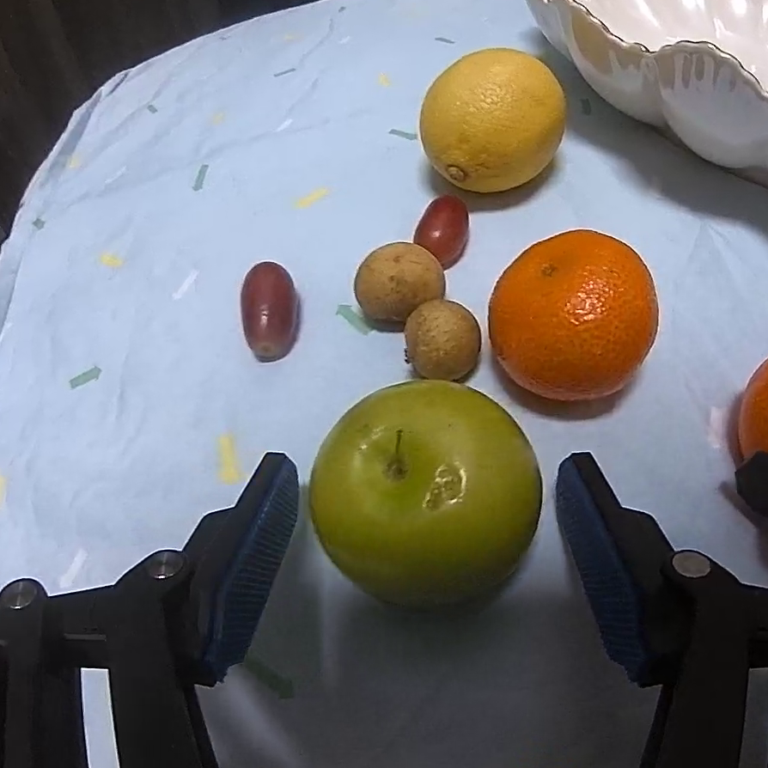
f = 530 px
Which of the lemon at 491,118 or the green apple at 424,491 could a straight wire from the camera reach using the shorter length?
The green apple.
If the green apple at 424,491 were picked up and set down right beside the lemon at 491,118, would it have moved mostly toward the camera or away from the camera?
Away from the camera.
